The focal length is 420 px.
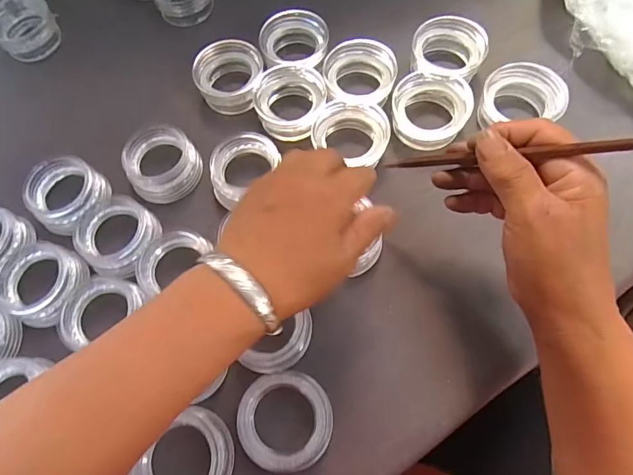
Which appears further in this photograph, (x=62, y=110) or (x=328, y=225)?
(x=62, y=110)

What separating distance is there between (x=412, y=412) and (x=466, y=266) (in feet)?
0.403

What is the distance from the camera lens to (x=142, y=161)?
0.397 m

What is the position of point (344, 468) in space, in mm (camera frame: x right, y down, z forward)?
(19, 164, 303)

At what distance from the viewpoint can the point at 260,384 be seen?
0.303 metres

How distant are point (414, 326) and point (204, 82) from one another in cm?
30.3

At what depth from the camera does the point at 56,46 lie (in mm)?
487

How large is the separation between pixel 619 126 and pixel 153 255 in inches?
16.80

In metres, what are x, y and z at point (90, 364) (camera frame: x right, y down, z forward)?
(-0.105, 0.059, 0.189)

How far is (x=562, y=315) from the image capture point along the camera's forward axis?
9.52 inches

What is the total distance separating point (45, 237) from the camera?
1.242 feet

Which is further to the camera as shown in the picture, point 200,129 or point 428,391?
point 200,129

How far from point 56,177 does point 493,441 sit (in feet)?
1.730

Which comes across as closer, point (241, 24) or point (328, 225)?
point (328, 225)

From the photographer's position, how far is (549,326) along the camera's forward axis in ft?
0.818

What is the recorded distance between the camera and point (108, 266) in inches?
13.69

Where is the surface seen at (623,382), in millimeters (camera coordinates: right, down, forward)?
(160, 76, 235)

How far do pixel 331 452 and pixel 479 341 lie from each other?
13.9 cm

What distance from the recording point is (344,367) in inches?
12.94

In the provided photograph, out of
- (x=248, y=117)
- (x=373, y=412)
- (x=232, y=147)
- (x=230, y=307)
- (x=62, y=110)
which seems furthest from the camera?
(x=62, y=110)

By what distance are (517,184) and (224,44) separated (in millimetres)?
309

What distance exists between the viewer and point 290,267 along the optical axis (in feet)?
0.710

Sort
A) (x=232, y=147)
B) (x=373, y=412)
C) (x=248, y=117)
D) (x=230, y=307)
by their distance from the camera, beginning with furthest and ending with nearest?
(x=248, y=117)
(x=232, y=147)
(x=373, y=412)
(x=230, y=307)
